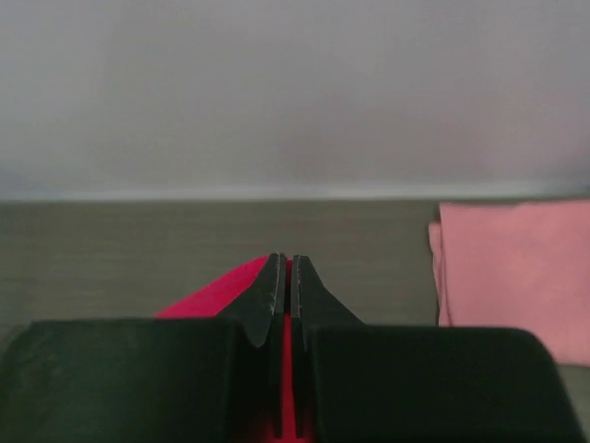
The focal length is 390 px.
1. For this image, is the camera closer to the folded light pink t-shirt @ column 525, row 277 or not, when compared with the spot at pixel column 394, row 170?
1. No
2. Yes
2
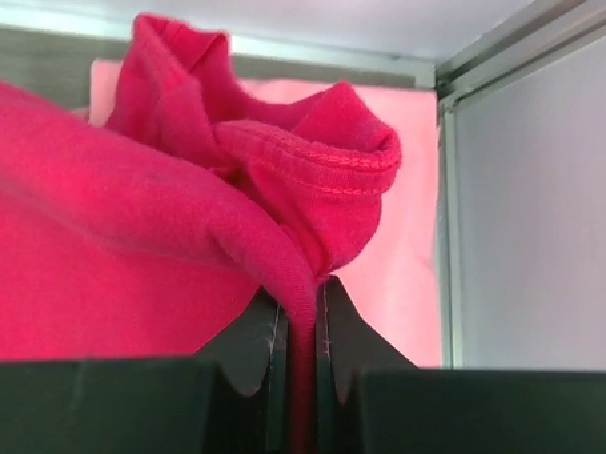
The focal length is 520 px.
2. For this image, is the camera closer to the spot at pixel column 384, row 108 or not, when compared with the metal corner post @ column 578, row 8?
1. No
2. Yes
1
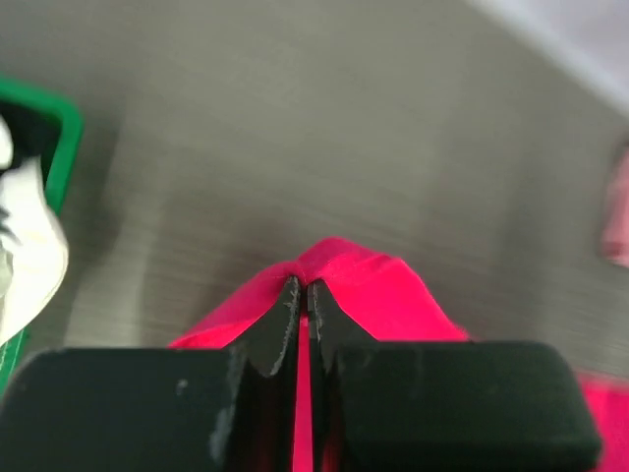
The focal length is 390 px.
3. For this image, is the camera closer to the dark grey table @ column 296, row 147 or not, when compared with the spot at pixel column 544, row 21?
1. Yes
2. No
1
